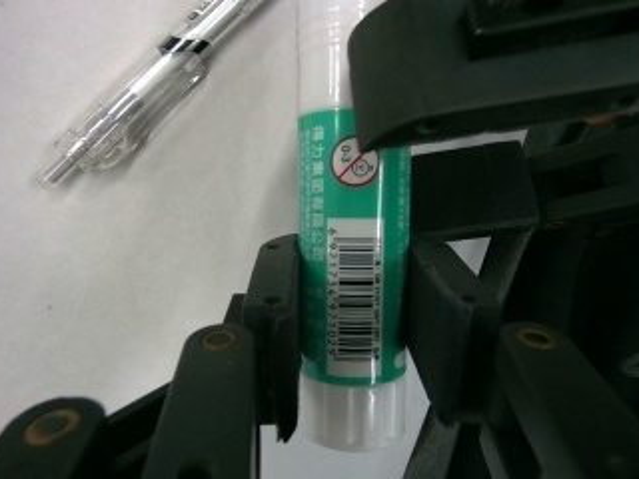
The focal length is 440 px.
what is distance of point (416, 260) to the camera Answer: 7.8 cm.
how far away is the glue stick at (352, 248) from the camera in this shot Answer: 7.6 cm.
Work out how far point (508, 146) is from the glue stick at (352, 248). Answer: 6.7 cm.
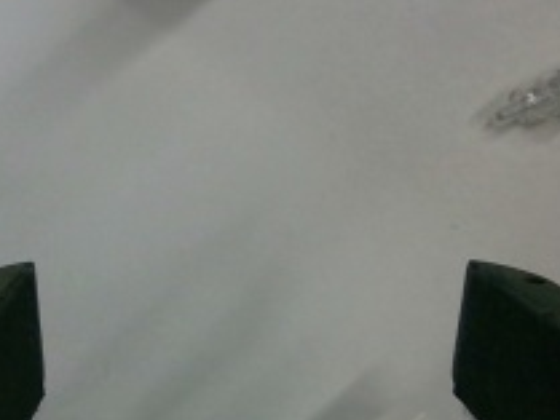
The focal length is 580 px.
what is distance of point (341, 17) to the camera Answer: 21.6 cm.
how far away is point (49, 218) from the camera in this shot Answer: 17.4 cm.
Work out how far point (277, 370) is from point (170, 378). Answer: 3.1 cm.
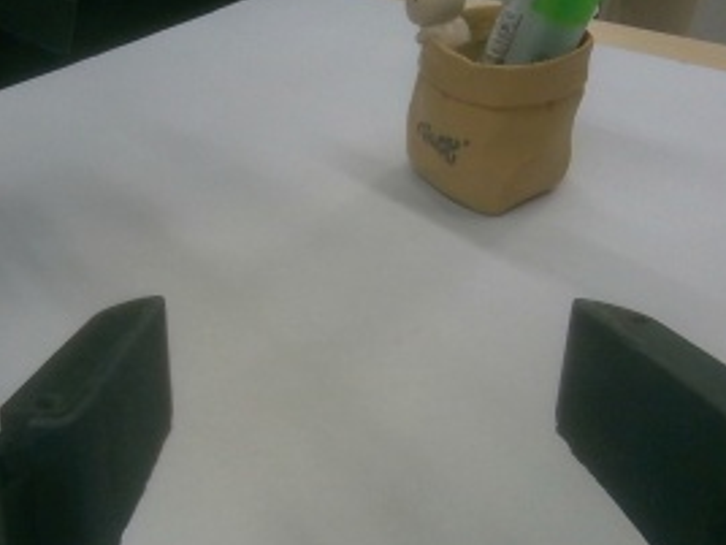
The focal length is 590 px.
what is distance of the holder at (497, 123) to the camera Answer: 26.9 cm.
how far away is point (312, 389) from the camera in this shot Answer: 22.5 cm.
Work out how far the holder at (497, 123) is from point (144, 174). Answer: 20.9 cm.
